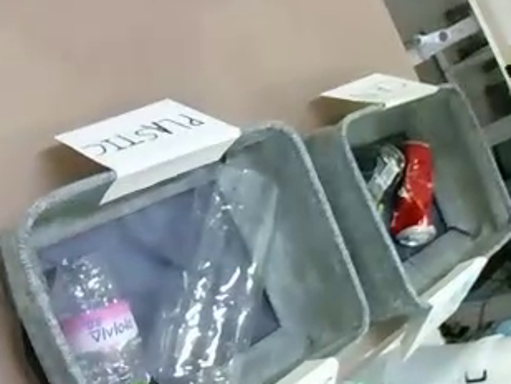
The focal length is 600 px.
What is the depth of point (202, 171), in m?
0.57
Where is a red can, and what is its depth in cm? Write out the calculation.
Location: (417, 194)
Endpoints: (412, 141), (412, 245)
Span in the image = 245 − 141 = 104 px
True span ≈ 13.7 cm
Distance = focal length × true span / span in the image = 600 × 13.7 / 104 = 79.0 cm
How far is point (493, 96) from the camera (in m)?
2.79
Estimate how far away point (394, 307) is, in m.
0.63
